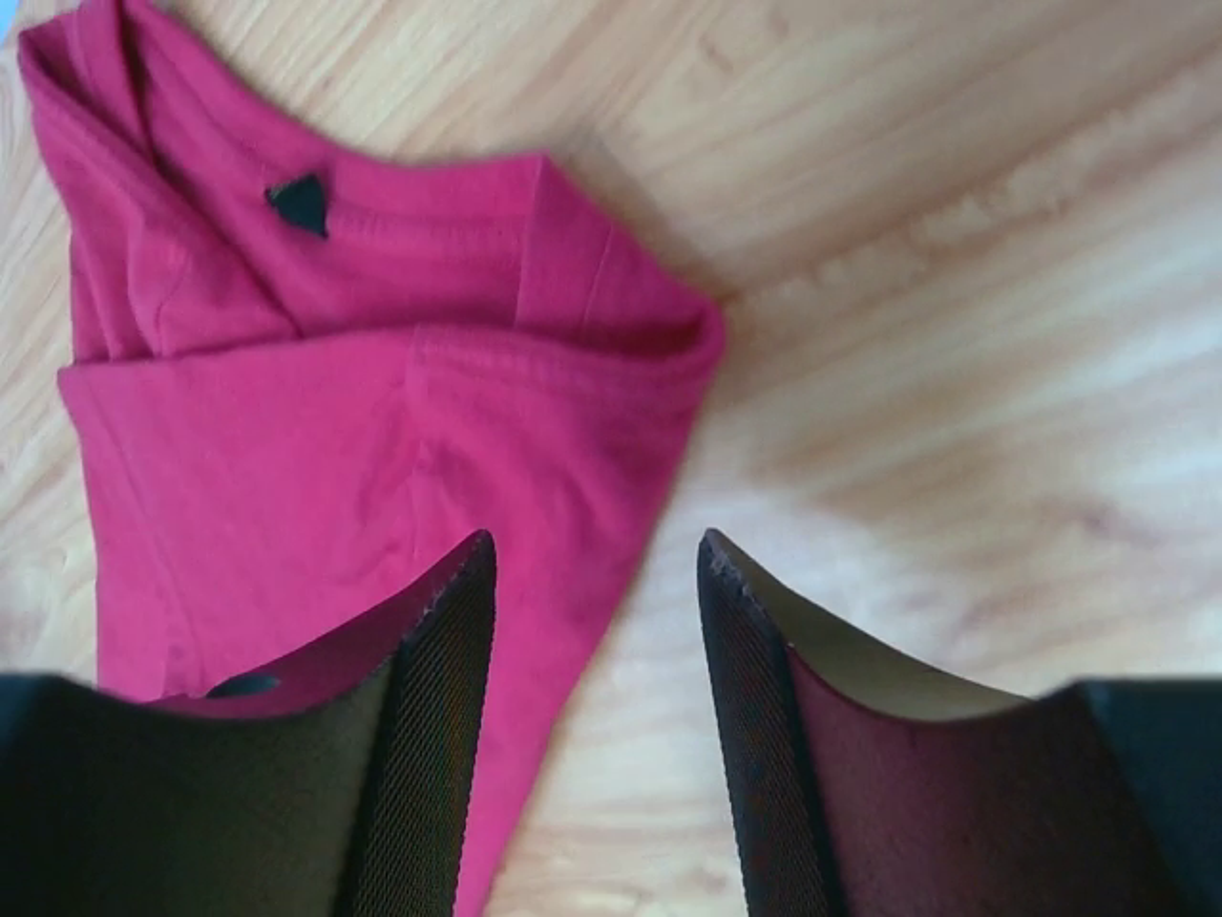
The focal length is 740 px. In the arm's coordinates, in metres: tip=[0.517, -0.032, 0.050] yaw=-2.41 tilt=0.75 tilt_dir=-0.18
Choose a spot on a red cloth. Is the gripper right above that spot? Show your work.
Red cloth: at (302, 409)
Going straight down, the gripper lands at: (656, 514)
Offset right in the picture ≈ -0.113 m
Offset up in the picture ≈ 0.014 m
Picture right, in the arm's axes = (cos(yaw), sin(yaw)) = (cos(-2.41), sin(-2.41)) = (-0.744, -0.668)
Picture up, in the arm's axes = (-sin(yaw), cos(yaw)) = (0.668, -0.744)
Move = offset right × picture right + offset up × picture up = -0.113 × (-0.744, -0.668) + 0.014 × (0.668, -0.744) = (0.093, 0.065) m
Target = tip + move = (0.517, -0.032) + (0.093, 0.065) = (0.610, 0.033) m
Distance to move = √(0.093² + 0.065²) = 0.113 m
Lined up (within 0.02 m)? 0.113 ≥ 0.02, so no
